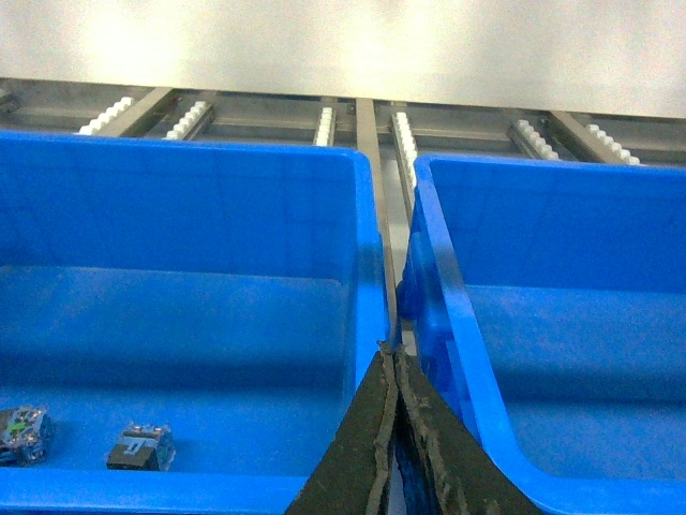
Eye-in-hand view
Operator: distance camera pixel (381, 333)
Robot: about 23.5 centimeters
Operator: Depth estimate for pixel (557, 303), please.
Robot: about 49.5 centimeters
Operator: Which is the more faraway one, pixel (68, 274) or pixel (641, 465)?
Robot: pixel (68, 274)
